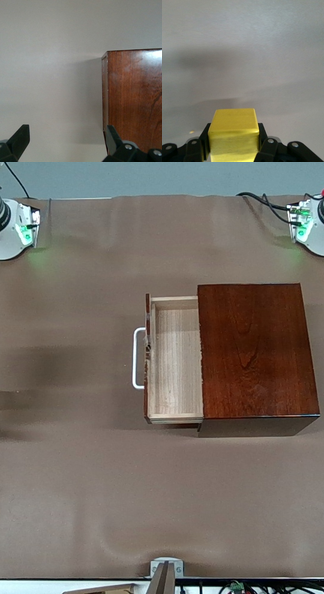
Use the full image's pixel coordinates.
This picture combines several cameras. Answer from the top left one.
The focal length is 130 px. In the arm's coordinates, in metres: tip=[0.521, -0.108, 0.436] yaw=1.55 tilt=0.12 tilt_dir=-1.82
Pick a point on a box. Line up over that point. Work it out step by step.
Box: at (144, 101)
Spot straight below the gripper: (85, 90)
Offset right in the picture ≈ 0.178 m
Offset up in the picture ≈ -0.008 m
Picture right, in the arm's axes = (cos(yaw), sin(yaw)) = (cos(1.55), sin(1.55)) = (0.021, 1.000)
Picture up, in the arm's axes = (-sin(yaw), cos(yaw)) = (-1.000, 0.021)
Move = offset right * picture right + offset up * picture up = 0.178 * (0.021, 1.000) + (-0.008) * (-1.000, 0.021) = (0.012, 0.178) m
New position = tip + move = (0.521, -0.108) + (0.012, 0.178) = (0.533, 0.070) m
Length of the move = sqrt(0.012^2 + 0.178^2) = 0.178 m
Lined up before the move (within 0.02 m)? 0.178 >= 0.02, so no
